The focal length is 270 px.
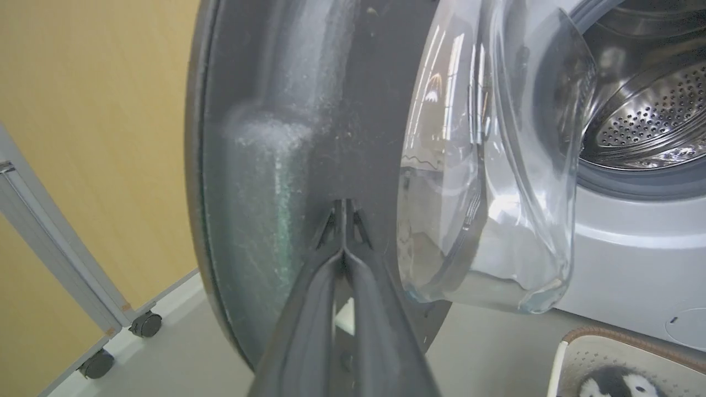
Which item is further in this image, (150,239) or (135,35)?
(150,239)

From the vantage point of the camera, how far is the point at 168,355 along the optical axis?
635mm

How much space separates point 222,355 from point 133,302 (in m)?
0.230

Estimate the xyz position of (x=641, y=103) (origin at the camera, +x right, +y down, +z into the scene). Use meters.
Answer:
(0.431, -0.131, 0.373)

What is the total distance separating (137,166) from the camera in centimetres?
52.6

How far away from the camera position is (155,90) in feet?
1.698

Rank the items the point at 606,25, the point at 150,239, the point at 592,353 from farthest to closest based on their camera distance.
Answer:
1. the point at 150,239
2. the point at 592,353
3. the point at 606,25

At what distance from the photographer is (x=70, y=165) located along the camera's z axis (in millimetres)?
431

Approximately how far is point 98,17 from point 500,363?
0.932m

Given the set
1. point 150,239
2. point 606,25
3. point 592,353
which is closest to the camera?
point 606,25

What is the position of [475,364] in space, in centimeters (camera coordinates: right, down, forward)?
(24.4, 34.0, 51.7)

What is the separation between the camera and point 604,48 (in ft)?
1.185

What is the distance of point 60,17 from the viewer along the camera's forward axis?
1.198 feet

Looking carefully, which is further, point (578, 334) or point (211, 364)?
point (211, 364)

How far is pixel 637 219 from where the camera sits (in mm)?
421

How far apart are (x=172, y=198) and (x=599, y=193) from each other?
33.53 inches

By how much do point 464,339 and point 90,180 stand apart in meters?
0.786

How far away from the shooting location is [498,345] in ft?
1.766

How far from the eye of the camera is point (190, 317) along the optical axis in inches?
28.53

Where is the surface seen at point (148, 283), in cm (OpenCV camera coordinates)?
(-46.2, 20.9, 60.2)

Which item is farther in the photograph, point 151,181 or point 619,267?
point 151,181

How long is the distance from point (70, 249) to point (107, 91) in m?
0.292

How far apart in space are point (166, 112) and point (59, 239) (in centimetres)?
29.8
